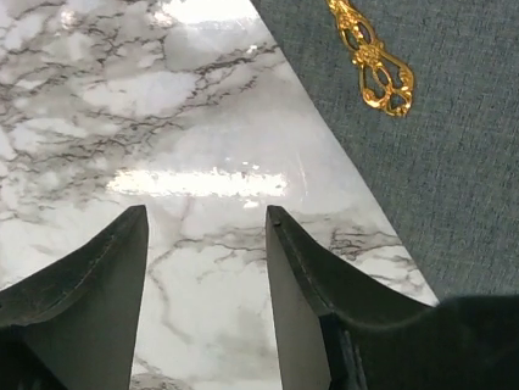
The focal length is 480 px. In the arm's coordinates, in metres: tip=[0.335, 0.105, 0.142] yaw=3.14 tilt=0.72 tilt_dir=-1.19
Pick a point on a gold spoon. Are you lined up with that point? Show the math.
Gold spoon: pixel (366, 48)
Where the gripper would land if lowered straight down: (284, 144)
Error right in the image ~ 0.042 m
Error up in the image ~ 0.052 m
Image right, in the arm's axes = (cos(yaw), sin(yaw)) = (cos(3.14), sin(3.14)) = (-1.000, 0.002)
Image up, in the arm's axes = (-sin(yaw), cos(yaw)) = (-0.002, -1.000)
Move = error right * image right + error up * image up = 0.042 * (-1.000, 0.002) + 0.052 * (-0.002, -1.000) = (-0.042, -0.052) m
Target = tip + move = (0.335, 0.105) + (-0.042, -0.052) = (0.293, 0.053) m
Distance to move = sqrt((-0.042)**2 + (-0.052)**2) = 0.067 m
Lined up (within 0.02 m)? 0.067 >= 0.02, so no
